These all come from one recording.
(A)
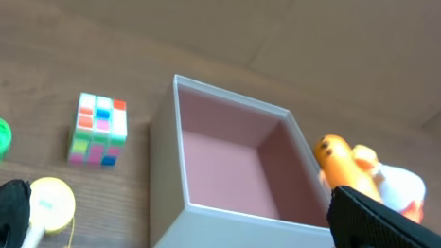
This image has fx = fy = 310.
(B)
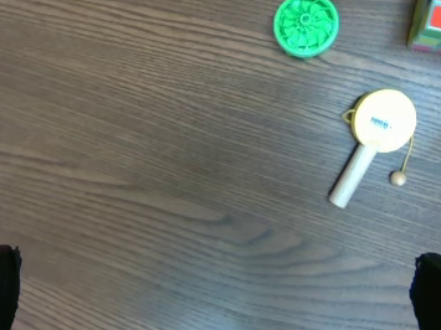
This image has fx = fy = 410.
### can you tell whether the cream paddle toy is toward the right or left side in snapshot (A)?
Left

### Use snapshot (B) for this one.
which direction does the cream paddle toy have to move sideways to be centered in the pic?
Left

